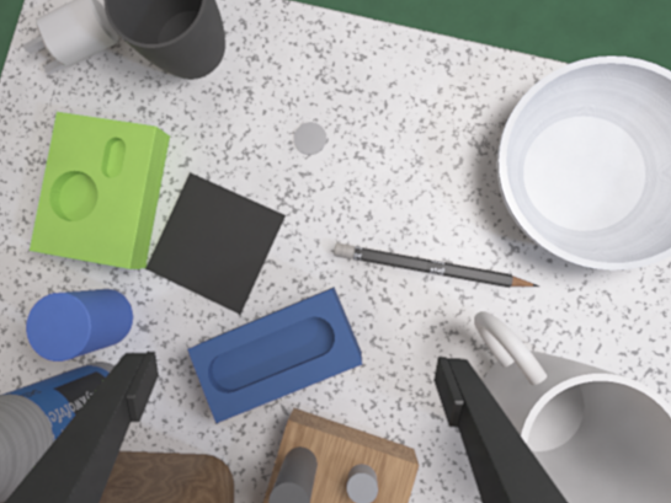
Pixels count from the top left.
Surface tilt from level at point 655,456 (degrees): 88°
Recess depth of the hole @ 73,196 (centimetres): 1.2 cm
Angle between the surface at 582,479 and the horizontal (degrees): 86°
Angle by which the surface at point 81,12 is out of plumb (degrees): 90°
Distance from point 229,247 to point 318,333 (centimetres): 10.0 cm
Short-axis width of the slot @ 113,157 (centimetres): 1.7 cm
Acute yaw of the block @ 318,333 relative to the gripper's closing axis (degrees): 24°
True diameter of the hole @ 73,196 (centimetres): 3.8 cm
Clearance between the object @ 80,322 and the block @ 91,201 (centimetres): 2.0 cm
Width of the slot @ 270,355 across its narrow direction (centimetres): 2.6 cm
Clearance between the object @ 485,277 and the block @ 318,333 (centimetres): 2.2 cm
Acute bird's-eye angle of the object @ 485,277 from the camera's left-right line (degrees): 10°
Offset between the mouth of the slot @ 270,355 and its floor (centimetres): 1.1 cm
